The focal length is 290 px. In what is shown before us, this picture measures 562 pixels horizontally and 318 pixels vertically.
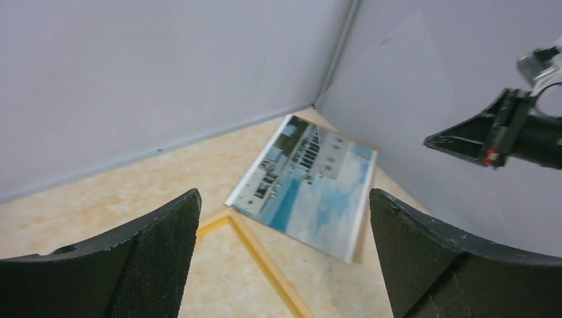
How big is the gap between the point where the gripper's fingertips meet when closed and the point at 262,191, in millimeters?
537

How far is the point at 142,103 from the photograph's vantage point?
60.9cm

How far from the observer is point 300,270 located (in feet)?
1.871

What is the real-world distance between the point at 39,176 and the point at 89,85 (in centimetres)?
22.5

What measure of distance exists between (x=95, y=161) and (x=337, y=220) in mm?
561

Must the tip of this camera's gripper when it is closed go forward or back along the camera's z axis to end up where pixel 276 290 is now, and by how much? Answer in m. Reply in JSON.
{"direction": "forward", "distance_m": 0.382}

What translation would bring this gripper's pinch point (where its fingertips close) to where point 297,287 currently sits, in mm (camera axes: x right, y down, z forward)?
(22, 226, 398)

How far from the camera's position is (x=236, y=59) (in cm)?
69.0

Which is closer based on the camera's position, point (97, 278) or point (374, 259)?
point (97, 278)

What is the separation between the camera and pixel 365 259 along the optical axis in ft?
2.029

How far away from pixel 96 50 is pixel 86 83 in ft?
0.220

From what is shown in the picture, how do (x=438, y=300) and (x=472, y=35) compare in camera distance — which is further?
(x=472, y=35)

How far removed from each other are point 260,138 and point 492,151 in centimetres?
56.7

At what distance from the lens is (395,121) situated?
81.8 centimetres

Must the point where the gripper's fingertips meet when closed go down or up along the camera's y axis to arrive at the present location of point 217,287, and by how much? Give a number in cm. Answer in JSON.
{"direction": "down", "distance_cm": 21.2}

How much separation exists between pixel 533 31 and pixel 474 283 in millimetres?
687

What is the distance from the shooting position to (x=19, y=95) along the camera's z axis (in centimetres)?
46.4

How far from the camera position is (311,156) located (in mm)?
800

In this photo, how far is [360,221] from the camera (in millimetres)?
682

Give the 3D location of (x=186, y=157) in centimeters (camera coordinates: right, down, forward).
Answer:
(-24.5, -0.4, 70.8)

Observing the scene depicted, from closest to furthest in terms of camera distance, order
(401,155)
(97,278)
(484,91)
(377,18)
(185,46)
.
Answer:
1. (97,278)
2. (185,46)
3. (484,91)
4. (377,18)
5. (401,155)

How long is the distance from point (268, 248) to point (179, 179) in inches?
10.22

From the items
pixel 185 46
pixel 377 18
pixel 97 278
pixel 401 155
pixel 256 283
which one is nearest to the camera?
pixel 97 278

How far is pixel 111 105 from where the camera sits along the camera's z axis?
1.871ft

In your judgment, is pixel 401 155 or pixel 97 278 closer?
pixel 97 278

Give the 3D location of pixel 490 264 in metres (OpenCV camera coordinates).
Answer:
(0.044, 0.023, 0.061)

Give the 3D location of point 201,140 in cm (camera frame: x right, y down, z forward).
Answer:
(-22.3, -5.0, 76.2)
